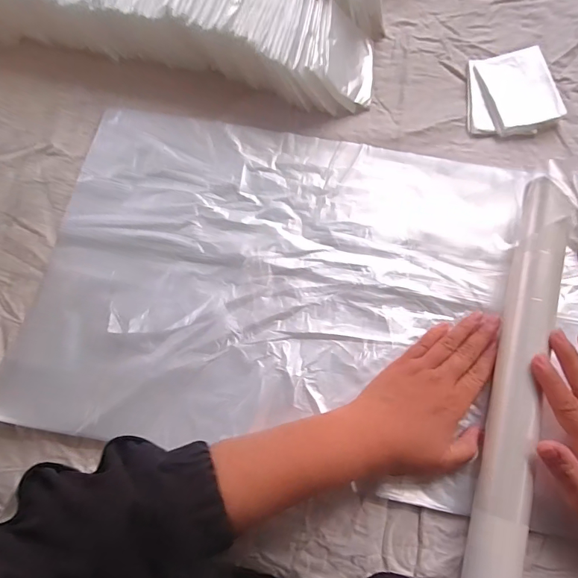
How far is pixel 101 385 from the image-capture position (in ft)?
1.23

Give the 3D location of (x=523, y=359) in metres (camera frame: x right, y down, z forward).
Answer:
(0.181, 0.054, 0.309)

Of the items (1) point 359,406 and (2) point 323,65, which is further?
(2) point 323,65

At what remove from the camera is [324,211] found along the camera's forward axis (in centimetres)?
40.4

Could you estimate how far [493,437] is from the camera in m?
0.30

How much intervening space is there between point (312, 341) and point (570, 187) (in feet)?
0.82

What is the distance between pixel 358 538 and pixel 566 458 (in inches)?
6.46

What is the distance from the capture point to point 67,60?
507 mm

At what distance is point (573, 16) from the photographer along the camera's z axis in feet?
1.46

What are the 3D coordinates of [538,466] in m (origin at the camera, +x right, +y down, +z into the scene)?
(0.183, 0.130, 0.285)

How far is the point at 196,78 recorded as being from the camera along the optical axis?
47.1 cm

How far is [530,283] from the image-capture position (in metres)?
0.33

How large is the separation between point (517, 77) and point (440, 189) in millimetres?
147

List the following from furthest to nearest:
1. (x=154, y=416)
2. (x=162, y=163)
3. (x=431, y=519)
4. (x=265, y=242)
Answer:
(x=162, y=163)
(x=265, y=242)
(x=154, y=416)
(x=431, y=519)

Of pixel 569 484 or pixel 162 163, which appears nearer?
pixel 569 484

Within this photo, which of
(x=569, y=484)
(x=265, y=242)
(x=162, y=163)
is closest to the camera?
(x=569, y=484)

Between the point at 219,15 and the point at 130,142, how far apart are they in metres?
0.14

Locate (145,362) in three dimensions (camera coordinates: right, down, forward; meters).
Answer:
(-0.116, 0.064, 0.377)

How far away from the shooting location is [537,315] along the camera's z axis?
0.32m

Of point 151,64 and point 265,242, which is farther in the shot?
point 151,64

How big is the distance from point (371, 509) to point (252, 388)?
0.14m

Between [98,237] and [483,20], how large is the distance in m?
0.45

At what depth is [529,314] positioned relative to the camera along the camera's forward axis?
0.32 metres
